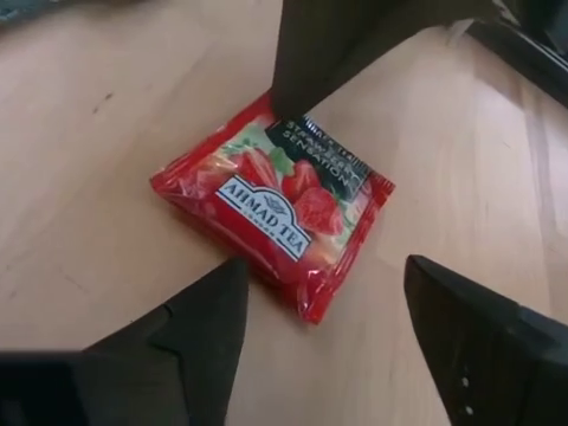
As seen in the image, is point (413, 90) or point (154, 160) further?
point (413, 90)

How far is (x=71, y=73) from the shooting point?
0.385 ft

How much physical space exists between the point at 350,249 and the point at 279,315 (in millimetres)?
35

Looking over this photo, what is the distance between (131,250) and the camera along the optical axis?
0.331 ft

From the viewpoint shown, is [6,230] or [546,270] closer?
[6,230]

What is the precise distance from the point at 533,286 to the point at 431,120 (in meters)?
0.10

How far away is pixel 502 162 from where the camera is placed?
22.0cm

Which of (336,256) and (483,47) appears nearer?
(336,256)

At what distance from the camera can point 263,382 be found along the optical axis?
3.96 inches

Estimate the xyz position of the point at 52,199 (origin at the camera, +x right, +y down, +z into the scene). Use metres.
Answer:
(-0.059, -0.003, 0.098)

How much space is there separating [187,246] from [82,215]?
0.092ft

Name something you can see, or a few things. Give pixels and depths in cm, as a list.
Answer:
- sachet (275, 207): 12.3 cm

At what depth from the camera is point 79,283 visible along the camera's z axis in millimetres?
92

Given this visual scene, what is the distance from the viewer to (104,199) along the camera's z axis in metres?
0.10

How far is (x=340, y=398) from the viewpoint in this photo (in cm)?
10.8

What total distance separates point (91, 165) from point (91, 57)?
4.2cm

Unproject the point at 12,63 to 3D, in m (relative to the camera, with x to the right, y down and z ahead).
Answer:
(-0.079, -0.043, 0.110)

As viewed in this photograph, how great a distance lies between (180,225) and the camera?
0.11m
